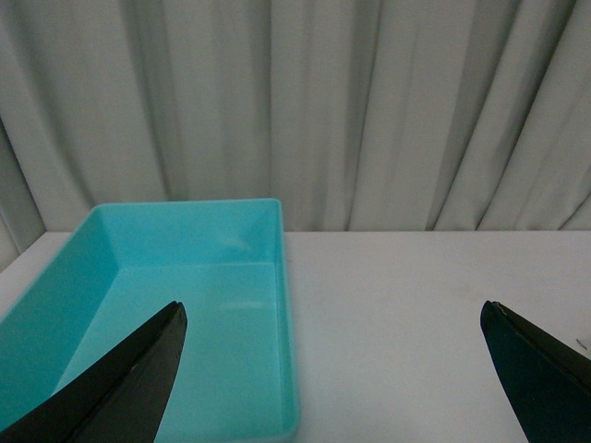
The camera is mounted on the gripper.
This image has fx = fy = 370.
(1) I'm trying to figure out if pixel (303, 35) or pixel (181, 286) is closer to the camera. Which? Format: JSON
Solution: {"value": "pixel (303, 35)"}
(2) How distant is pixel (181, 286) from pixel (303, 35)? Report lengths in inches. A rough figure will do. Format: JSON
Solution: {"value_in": 13}
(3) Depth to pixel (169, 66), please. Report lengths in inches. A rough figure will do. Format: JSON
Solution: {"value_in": 17}
